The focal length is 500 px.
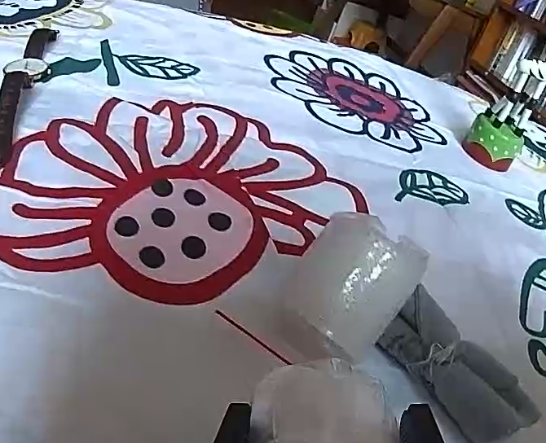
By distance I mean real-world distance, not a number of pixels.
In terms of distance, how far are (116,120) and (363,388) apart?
0.687 feet

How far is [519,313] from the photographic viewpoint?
234mm

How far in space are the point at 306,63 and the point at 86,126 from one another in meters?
0.232

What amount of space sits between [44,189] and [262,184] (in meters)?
0.107

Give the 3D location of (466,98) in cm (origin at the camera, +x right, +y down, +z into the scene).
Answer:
(19.8, -13.4, 48.9)

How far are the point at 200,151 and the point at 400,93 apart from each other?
24.7 cm

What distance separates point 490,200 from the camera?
32.5cm

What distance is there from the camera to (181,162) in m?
0.250

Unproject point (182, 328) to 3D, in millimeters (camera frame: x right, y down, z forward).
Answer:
(-32, 37, 172)

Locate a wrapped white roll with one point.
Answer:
(355, 280)

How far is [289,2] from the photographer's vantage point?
13.254 feet

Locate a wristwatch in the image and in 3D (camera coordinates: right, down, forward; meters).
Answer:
(13, 97), at (-0.139, -0.069, 0.237)

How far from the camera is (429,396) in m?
0.176

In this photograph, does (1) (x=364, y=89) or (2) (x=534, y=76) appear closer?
(2) (x=534, y=76)

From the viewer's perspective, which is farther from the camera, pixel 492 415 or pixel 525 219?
pixel 525 219

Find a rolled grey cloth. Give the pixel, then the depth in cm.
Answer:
(457, 370), 16.4 cm

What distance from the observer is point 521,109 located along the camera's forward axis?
35.7 cm

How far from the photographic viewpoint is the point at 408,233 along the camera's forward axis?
259 mm

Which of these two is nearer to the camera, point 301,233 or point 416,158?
point 301,233

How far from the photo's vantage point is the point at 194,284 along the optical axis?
0.191 metres
